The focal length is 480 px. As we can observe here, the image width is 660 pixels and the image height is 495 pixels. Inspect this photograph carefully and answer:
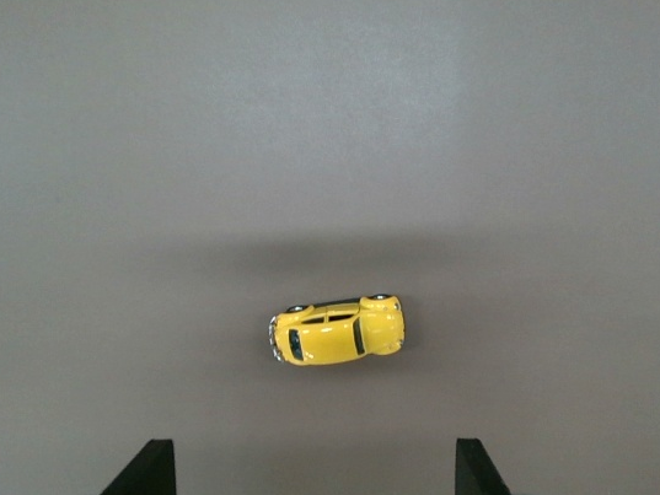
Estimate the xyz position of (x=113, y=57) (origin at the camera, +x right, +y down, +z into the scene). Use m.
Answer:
(-0.162, -0.143, 0.367)

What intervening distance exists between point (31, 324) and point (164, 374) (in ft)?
0.389

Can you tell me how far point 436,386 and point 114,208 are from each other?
0.305 meters

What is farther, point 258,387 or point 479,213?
point 258,387

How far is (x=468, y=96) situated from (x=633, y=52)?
0.126 meters

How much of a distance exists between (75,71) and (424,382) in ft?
1.221

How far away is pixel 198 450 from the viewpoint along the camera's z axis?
423 mm

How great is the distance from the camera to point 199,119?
373 mm

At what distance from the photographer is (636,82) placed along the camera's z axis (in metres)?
0.355

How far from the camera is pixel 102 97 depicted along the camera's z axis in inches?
14.68

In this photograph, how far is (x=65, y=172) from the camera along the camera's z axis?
384mm

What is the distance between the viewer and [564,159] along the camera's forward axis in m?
0.367

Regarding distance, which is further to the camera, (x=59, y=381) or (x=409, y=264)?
(x=59, y=381)

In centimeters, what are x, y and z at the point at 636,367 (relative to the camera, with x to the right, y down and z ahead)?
(26.4, 10.4, 39.4)

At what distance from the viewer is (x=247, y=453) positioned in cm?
42.2

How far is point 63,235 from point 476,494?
0.381 meters

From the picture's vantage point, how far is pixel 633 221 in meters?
0.373

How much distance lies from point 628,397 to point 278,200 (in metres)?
0.346

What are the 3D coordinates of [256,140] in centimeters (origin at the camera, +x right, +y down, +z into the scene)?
(-5.7, -8.2, 37.4)

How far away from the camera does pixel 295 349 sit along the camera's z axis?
1.226ft
